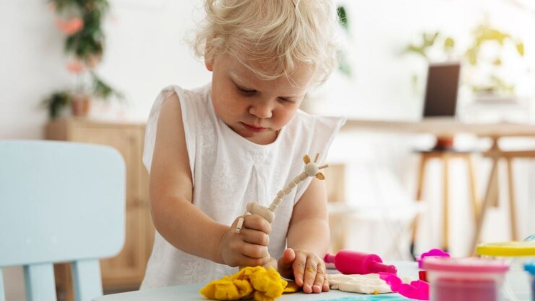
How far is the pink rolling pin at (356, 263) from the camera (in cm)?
85.0
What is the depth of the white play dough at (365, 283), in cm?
72.5
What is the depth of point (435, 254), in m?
0.80
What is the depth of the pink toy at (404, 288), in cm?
70.2
